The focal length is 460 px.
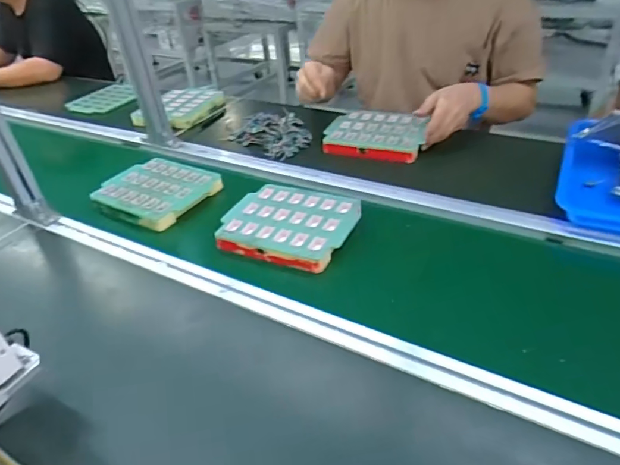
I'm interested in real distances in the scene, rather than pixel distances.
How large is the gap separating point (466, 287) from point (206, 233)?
1.584ft

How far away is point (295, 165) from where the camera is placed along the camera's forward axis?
1035 millimetres

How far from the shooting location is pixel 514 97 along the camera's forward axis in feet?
3.67

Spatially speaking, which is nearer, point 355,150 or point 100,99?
point 355,150

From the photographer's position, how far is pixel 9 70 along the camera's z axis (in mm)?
1596

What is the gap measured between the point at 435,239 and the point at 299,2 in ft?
7.60

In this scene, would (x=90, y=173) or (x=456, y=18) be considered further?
(x=90, y=173)

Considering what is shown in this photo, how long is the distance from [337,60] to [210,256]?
0.73m

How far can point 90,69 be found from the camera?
2.05 metres

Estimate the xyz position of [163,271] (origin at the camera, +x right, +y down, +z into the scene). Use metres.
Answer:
(-0.234, 0.062, 0.741)

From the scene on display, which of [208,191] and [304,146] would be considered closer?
[208,191]

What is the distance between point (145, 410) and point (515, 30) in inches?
42.66

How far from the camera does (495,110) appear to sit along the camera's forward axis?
1154mm

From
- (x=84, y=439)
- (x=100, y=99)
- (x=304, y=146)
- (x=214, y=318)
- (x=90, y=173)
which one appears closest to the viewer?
(x=84, y=439)

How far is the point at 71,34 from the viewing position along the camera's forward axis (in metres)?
1.94

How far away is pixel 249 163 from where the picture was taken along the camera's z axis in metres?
1.05

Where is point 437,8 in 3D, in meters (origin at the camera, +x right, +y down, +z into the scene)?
(0.296, -0.522, 1.083)

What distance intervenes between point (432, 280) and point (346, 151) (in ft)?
1.12

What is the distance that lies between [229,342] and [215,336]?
21 mm

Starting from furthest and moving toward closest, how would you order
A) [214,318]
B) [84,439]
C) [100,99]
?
[100,99], [214,318], [84,439]

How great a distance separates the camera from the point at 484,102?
103.4cm

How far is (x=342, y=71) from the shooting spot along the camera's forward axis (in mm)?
1283

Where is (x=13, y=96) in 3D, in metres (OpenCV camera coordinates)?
(-1.053, -0.486, 1.653)
